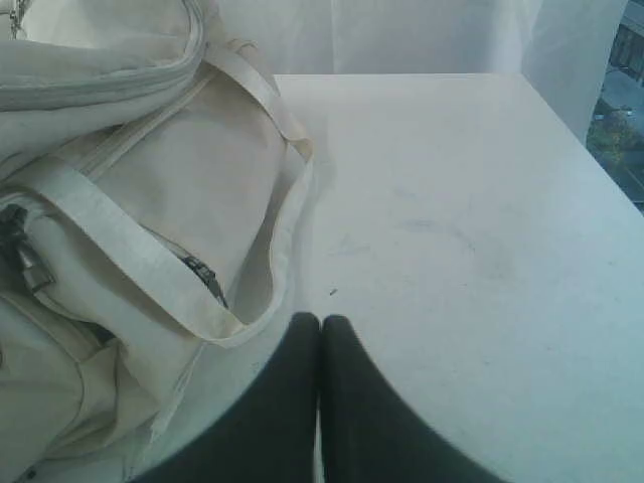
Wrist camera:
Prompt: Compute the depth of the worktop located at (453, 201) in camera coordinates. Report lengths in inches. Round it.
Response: 18 inches

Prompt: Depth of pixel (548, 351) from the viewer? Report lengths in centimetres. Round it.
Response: 32 centimetres

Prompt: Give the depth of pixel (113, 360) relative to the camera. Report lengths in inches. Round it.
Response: 10 inches

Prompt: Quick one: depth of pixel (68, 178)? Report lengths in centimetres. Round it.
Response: 23 centimetres

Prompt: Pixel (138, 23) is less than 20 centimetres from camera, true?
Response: no

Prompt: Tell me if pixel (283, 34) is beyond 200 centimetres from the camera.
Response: no

